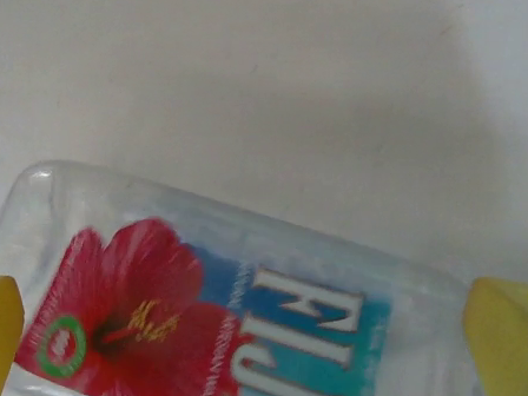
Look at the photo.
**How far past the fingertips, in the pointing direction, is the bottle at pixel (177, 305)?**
0.8 cm

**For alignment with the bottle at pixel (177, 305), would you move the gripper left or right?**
Left

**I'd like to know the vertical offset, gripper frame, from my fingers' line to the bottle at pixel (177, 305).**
Down 1.0 cm

